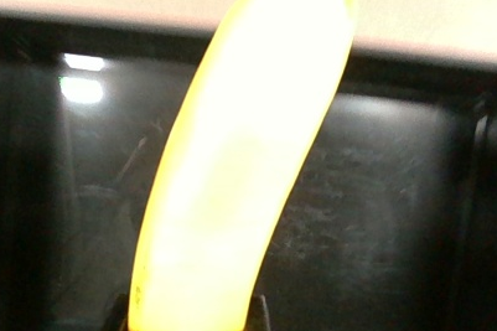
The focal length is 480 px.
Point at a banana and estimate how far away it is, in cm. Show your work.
Position in the image: (265, 82)
Edges: (157, 170), (281, 209)
Size in the image = sqrt((281 - 157)**2 + (209 - 170)**2) = 130 px
Actual size ~ 3.3 cm
Distance = focal length * actual size / size in the image = 480 * 3.3 / 130 = 12.2 cm
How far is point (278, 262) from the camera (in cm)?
31.3
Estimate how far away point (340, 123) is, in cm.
30.2
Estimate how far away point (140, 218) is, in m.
0.316
